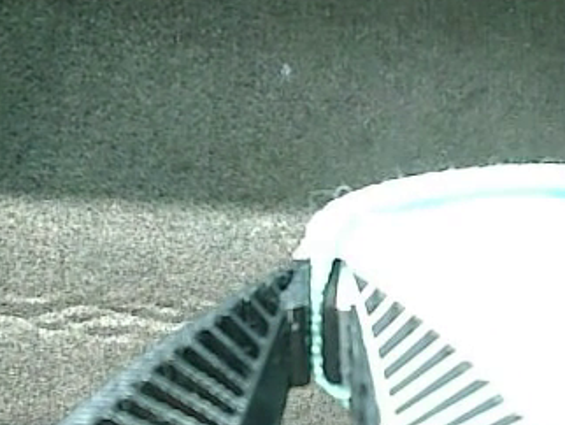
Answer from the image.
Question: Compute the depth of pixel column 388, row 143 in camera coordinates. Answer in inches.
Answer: 10.9 in

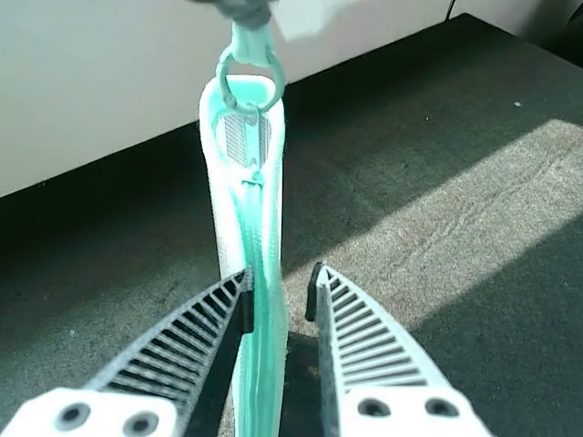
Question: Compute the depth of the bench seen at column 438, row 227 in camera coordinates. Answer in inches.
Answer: 16.1 in

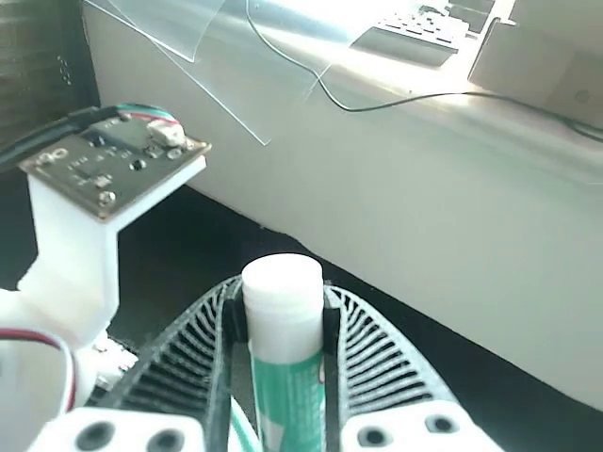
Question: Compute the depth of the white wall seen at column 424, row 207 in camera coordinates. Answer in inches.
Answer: 16.8 in

